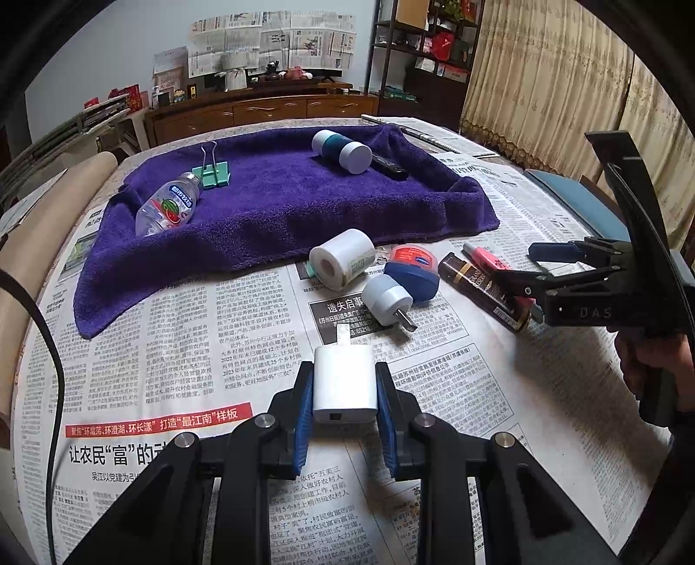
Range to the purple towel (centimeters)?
24.3 cm.
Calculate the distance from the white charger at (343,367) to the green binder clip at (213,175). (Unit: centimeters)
25.0 cm.
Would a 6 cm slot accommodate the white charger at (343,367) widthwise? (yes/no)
Yes.
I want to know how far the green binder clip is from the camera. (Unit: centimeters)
23.6 cm.
